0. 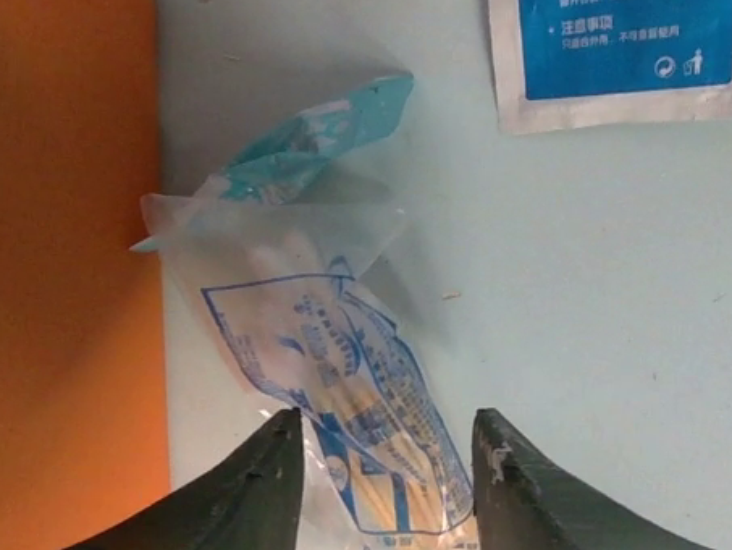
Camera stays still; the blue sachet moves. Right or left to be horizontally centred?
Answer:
Left.
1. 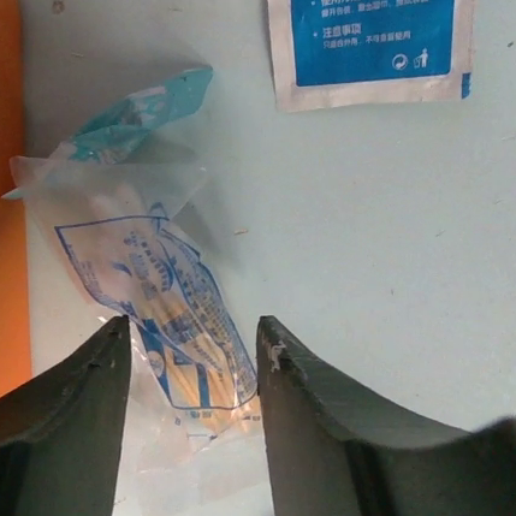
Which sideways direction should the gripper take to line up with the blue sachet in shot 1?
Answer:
Right.
